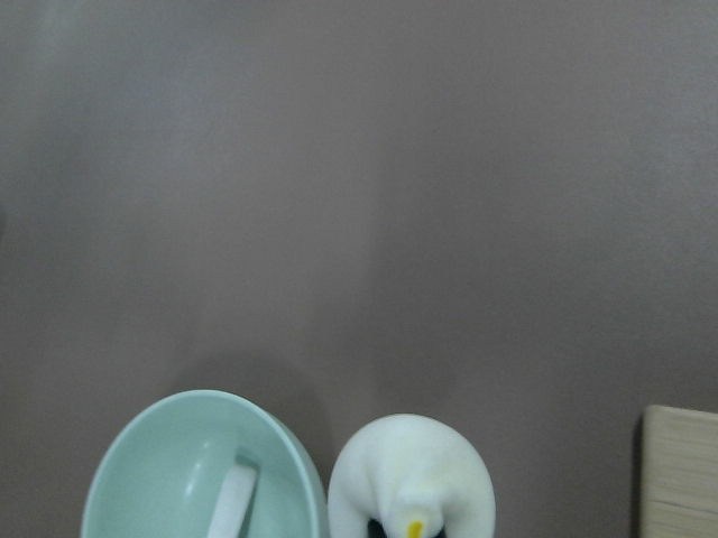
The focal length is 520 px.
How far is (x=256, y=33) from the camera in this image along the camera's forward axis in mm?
419

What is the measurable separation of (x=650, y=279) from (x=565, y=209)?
0.190 feet

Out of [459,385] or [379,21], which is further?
[379,21]

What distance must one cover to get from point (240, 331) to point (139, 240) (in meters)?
0.122

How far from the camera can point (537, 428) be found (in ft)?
0.878

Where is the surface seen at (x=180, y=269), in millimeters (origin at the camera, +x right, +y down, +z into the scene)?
(-131, 2, 376)

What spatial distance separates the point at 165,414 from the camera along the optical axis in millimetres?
274

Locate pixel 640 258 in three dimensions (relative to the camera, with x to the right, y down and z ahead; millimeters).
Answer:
(148, -5, 275)

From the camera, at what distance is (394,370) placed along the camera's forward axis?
0.302m

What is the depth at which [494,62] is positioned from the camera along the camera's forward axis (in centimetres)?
33.8

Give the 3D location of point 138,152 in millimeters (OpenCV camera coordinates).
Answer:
(-182, -94, 425)

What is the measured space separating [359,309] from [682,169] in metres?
0.196

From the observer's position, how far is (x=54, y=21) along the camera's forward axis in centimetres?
52.2

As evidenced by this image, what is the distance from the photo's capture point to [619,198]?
0.941 ft

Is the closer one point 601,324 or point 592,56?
point 601,324

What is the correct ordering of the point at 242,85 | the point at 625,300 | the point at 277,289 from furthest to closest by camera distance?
the point at 242,85
the point at 277,289
the point at 625,300

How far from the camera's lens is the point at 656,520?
9.07 inches

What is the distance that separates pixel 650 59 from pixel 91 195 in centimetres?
41.7

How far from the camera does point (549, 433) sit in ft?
0.871

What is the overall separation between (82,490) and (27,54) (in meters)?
0.431

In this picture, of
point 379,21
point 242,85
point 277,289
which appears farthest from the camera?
point 242,85

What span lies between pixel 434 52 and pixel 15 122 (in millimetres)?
405

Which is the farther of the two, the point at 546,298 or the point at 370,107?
the point at 370,107
